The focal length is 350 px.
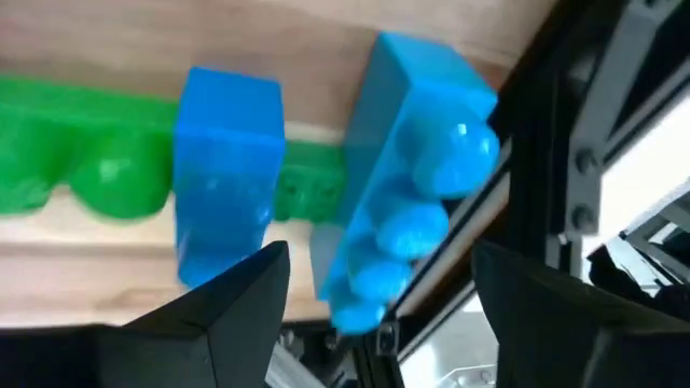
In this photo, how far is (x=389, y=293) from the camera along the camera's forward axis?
0.146 metres

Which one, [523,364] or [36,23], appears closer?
[523,364]

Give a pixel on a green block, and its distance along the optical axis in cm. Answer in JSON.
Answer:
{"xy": [86, 151], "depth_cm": 10.4}

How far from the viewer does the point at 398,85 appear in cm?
10.9

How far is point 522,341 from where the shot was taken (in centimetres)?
8.0

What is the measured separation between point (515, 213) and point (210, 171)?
0.384 ft

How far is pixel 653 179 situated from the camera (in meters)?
0.221

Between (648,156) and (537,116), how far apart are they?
4.68 inches

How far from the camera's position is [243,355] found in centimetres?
7.2

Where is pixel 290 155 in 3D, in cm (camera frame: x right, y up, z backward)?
(-2.5, 1.6, -14.2)

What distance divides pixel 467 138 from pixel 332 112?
6.3 cm

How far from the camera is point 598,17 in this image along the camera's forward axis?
0.116m

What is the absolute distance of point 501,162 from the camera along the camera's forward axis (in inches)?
6.49

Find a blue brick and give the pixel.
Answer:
(415, 183)

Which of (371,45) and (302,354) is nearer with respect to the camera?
(371,45)

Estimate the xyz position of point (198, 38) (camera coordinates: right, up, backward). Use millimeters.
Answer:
(-50, 51, -114)

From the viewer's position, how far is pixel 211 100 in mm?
107

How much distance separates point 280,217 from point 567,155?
113 mm
